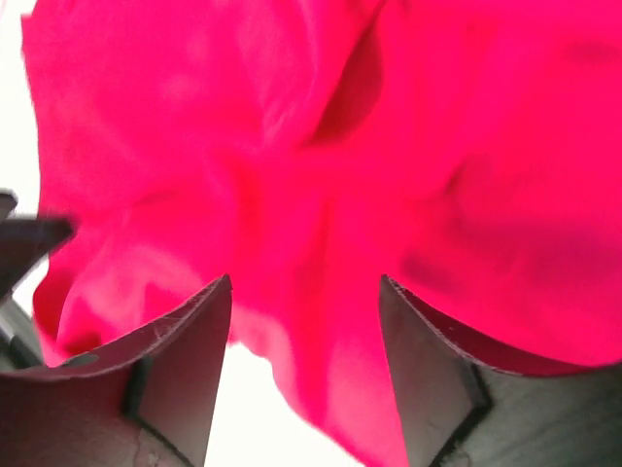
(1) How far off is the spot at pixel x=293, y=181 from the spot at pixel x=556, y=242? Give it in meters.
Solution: around 0.106 meters
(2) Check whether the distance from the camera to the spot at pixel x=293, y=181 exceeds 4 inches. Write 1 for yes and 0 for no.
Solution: 1
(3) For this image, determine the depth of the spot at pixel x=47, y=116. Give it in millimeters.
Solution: around 254 millimeters
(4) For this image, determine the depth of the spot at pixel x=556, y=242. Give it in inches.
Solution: around 5.3 inches
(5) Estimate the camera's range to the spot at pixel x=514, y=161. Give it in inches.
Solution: around 5.3 inches
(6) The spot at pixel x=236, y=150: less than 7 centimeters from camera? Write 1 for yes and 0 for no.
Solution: 0
